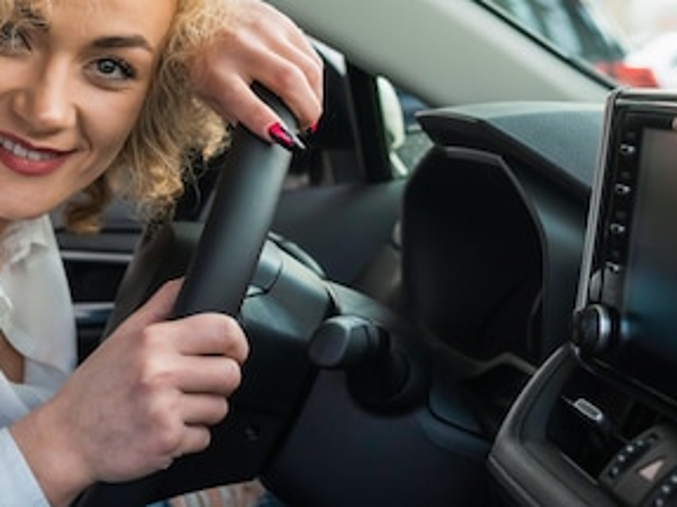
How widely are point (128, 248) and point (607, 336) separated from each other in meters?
1.26

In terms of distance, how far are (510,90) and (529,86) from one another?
2 cm

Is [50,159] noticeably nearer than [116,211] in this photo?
Yes

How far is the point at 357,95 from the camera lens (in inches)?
71.4

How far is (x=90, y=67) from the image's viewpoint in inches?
43.6

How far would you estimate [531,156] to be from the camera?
121cm

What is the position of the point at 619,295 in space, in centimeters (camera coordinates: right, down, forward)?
(20, 3, 101)

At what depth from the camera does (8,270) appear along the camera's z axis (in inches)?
50.9

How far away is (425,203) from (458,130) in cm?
18

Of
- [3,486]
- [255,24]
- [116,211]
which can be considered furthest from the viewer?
[116,211]

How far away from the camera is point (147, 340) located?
3.18 feet

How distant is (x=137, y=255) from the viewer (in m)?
1.32

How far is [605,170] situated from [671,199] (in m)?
0.08

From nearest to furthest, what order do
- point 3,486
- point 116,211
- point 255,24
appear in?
point 3,486 < point 255,24 < point 116,211

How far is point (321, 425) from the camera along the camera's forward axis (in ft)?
4.27

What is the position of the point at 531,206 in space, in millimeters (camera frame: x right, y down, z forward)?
(167, -41, 1216)

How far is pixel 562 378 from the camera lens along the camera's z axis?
1.10 metres

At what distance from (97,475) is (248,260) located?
0.63ft

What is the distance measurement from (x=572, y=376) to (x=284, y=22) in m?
0.40

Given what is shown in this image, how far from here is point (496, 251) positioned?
1.42m

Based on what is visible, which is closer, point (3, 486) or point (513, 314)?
point (3, 486)

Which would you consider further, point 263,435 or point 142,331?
point 263,435

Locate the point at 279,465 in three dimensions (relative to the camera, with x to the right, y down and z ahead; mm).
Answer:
(-57, 204, 1336)
